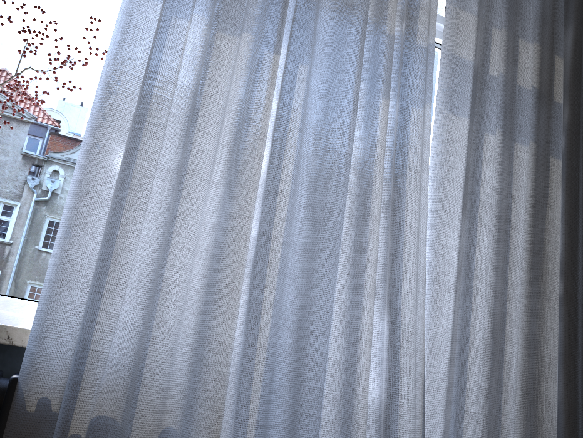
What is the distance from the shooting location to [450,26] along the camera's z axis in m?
1.69

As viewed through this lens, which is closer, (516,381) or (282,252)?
(282,252)

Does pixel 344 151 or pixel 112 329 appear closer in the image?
pixel 112 329

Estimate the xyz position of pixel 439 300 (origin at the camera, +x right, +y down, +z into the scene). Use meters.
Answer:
(0.39, 0.21, 1.45)

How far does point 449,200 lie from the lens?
60.1 inches

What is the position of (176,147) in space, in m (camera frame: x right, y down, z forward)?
(-0.26, -0.16, 1.27)

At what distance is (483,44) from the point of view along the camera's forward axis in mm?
1658

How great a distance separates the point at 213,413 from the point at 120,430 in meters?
0.18

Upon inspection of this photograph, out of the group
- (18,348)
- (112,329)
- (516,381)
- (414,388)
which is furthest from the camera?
(516,381)

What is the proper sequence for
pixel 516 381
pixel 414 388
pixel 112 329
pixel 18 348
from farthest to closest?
pixel 516 381 > pixel 414 388 > pixel 18 348 > pixel 112 329

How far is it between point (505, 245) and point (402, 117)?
1.51 ft

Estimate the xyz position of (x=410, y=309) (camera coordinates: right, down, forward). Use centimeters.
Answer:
(29, 22, 134)

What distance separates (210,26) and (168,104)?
25cm

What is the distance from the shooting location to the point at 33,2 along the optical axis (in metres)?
1.60

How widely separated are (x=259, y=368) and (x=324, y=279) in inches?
9.8

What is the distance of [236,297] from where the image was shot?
120cm

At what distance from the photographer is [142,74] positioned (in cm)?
127

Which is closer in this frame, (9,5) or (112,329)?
(112,329)

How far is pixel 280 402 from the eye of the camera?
1.23m

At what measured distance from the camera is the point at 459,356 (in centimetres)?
140

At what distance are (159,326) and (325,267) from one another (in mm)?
395

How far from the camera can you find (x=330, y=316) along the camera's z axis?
4.15 feet

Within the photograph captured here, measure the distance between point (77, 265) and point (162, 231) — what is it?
19 cm
